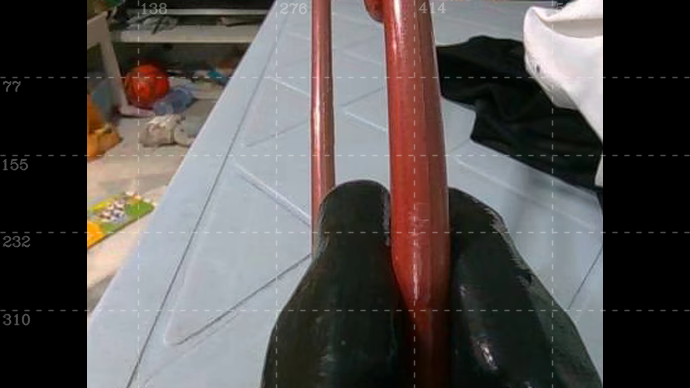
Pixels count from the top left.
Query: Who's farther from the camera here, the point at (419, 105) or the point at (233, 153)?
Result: the point at (233, 153)
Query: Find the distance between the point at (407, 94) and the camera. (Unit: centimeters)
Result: 7.4 cm
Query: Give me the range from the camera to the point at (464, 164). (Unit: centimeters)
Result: 32.7 cm
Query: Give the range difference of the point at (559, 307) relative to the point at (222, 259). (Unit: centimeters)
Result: -18.1 cm
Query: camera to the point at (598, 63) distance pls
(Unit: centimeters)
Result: 27.9 cm
